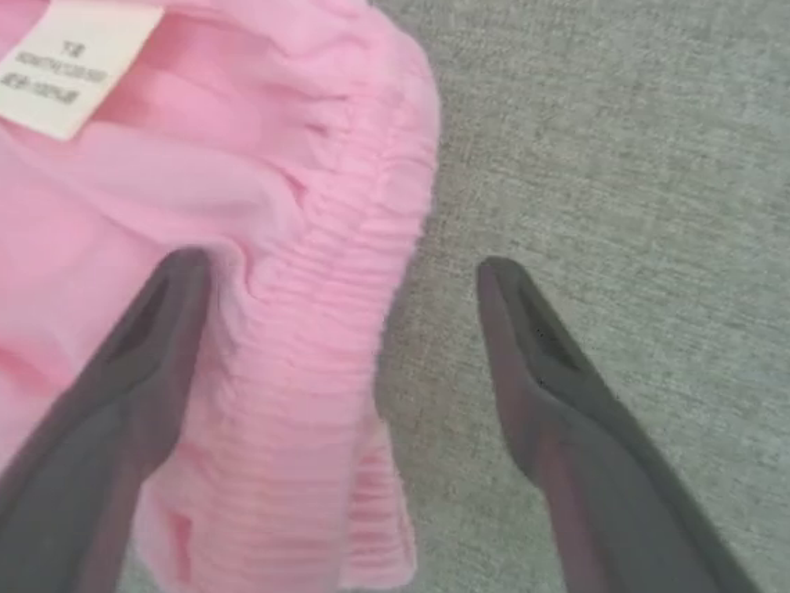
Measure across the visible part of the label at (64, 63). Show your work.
True span ≈ 3.1 cm
Opposite edges: (15, 122), (117, 2)
Span in pixels = sqrt((117 - 15)^2 + (122 - 2)^2) = 157 px
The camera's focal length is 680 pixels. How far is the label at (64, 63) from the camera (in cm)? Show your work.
Distance from the camera = focal length * true span / span in pixels = 680 * 3.1 / 157 = 13.4 cm
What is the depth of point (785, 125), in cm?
12.2
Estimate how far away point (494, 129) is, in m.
0.136
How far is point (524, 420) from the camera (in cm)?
8.5
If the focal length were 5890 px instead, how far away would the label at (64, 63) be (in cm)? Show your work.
Distance from the camera = focal length * true span / span in pixels = 5890 * 3.1 / 157 = 116.3 cm
